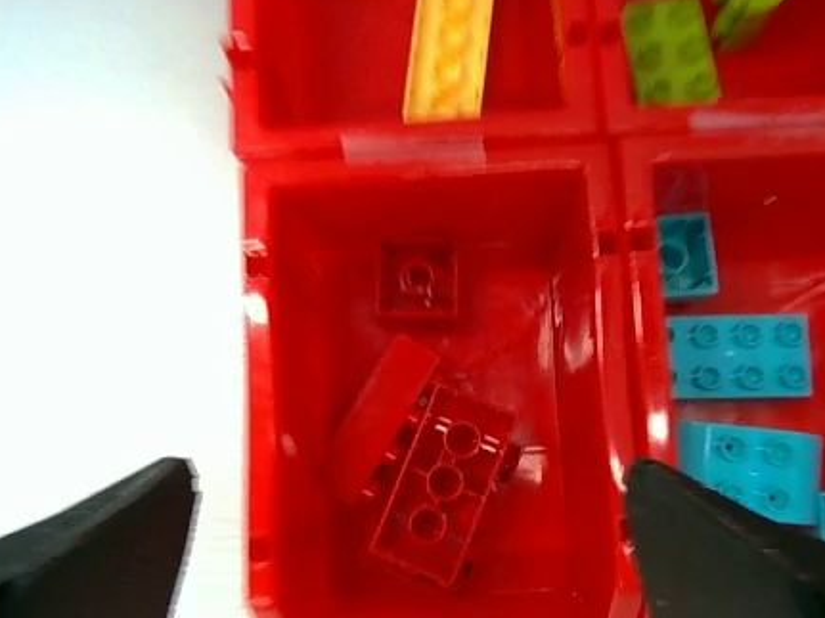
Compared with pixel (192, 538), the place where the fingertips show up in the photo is higher.
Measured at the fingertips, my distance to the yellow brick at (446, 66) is 8.6 inches.
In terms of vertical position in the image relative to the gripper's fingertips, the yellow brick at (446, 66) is further up.
